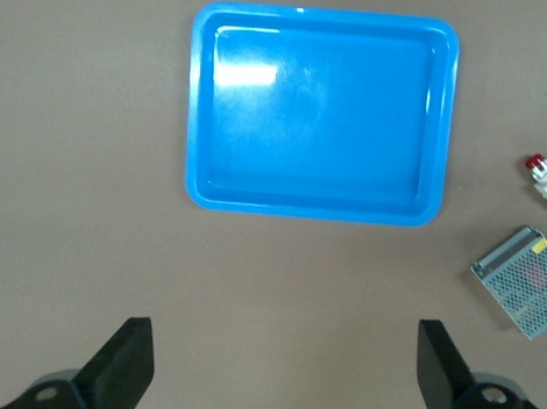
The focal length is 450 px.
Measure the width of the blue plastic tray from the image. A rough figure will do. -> 33 cm
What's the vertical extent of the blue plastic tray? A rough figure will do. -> 3 cm
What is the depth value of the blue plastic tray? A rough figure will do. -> 60 cm
